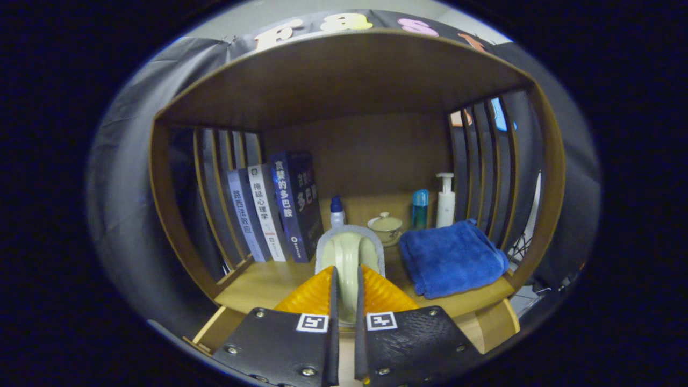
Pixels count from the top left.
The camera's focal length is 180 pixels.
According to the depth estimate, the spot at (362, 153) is 44.8cm from the camera.
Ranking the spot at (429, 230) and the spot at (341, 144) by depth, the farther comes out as the spot at (341, 144).
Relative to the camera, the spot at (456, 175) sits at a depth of 39.9cm.
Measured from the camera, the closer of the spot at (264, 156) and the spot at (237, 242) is the spot at (237, 242).
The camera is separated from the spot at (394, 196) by 47.4cm.
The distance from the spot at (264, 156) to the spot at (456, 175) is 53.3cm.
